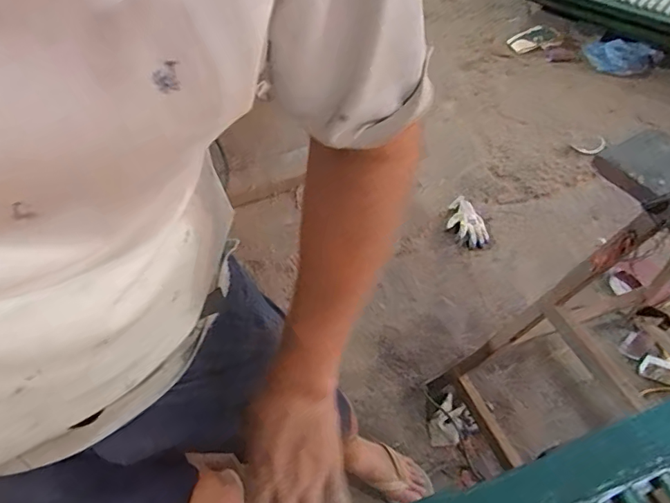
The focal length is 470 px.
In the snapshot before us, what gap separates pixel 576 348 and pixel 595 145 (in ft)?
4.67

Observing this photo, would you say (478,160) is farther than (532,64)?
No

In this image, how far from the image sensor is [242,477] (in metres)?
1.12

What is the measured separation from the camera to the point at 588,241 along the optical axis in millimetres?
1639

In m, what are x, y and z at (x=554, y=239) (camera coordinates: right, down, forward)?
(0.774, -0.041, 1.675)

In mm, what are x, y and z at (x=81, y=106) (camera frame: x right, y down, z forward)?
(-90, -52, 167)

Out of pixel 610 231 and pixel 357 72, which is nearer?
pixel 357 72

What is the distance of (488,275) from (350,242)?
4.238ft

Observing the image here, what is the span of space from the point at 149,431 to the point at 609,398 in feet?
4.05

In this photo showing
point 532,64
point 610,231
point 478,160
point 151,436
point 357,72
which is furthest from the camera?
point 532,64

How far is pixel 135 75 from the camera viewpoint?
17.0 cm

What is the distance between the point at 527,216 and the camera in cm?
175.6

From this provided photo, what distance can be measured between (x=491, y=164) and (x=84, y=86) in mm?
1873

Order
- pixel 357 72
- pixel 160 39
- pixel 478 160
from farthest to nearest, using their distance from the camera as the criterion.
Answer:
pixel 478 160
pixel 357 72
pixel 160 39

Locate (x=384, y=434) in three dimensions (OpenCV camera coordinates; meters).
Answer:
(0.125, 0.468, 1.199)

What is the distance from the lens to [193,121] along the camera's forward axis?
194mm

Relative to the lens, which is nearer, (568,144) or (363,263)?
(363,263)

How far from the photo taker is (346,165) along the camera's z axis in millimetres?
339

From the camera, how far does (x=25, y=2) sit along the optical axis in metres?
0.15

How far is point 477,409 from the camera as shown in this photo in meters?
1.16

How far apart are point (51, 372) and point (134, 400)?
0.19 meters

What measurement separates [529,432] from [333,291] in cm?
103.0

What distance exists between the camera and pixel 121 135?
18.0 centimetres
